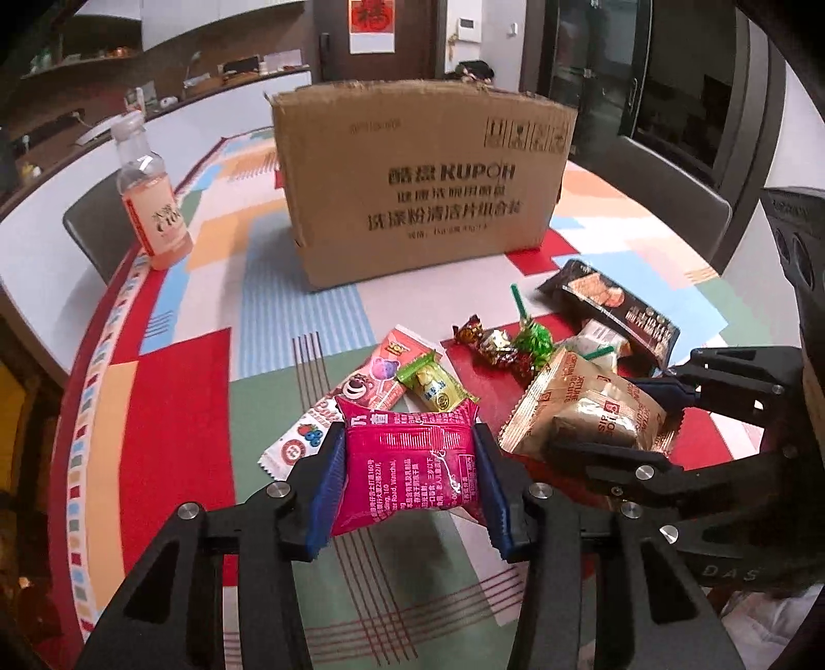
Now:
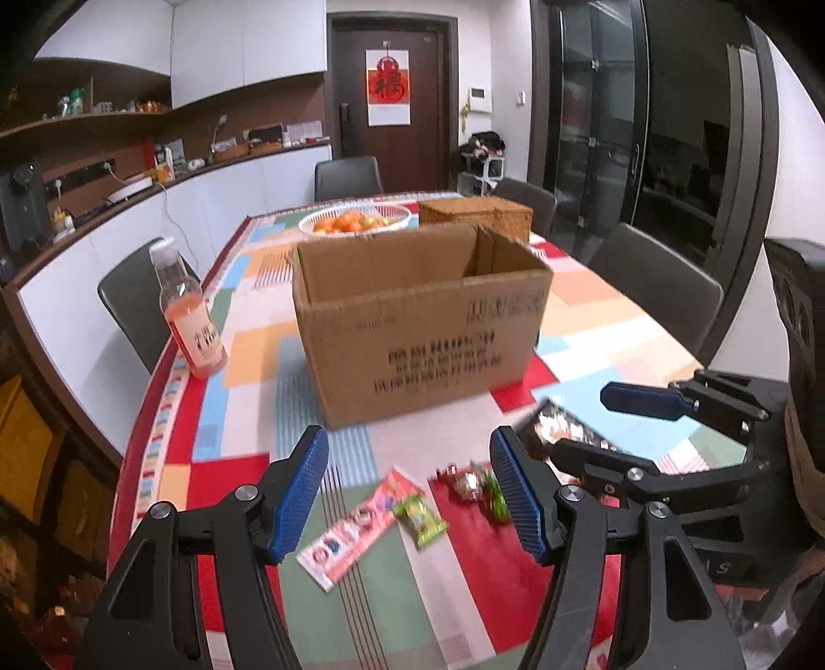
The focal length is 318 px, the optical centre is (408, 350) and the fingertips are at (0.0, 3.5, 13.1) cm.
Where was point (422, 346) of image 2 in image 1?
[430, 168]
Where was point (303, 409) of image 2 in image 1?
[276, 280]
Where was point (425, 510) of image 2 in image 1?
[444, 376]
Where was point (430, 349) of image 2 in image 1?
[440, 174]
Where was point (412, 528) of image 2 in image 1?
[425, 402]
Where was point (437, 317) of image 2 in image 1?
[450, 131]
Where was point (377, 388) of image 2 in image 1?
[372, 225]
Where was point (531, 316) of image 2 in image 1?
[554, 158]
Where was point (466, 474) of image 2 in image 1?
[494, 331]
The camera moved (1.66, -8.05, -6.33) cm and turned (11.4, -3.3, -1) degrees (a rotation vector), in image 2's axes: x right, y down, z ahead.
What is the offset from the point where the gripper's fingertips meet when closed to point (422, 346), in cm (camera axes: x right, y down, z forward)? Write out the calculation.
Match in image 1: (430, 168)
Lens distortion: too large to triangulate
Depth ≈ 27.1 cm
Right of the camera = (x - centre x) * depth / focal length = (422 - 408) * 27.1 / 318 = 1.2 cm
Down from the camera = (y - centre y) * depth / focal length = (346 - 350) * 27.1 / 318 = -0.3 cm
From the fingertips = (right, down, depth) - fingertips = (1.2, -0.3, 27.1) - (0.0, 3.5, 13.1) = (1.2, -3.8, 14.0) cm
Is that point where the fingertips would close? no
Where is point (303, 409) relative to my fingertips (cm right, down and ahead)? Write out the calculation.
Match in image 1: (276, 280)
Lens distortion: too large to triangulate
Depth ≈ 33.8 cm
Right of the camera ≈ -11.8 cm
Down from the camera ≈ 6.6 cm
From the fingertips = (right, down, depth) - fingertips = (-11.8, 6.6, 33.8) - (0.0, 3.5, 13.1) = (-11.8, 3.1, 20.7) cm
Is that point where the fingertips would close? no
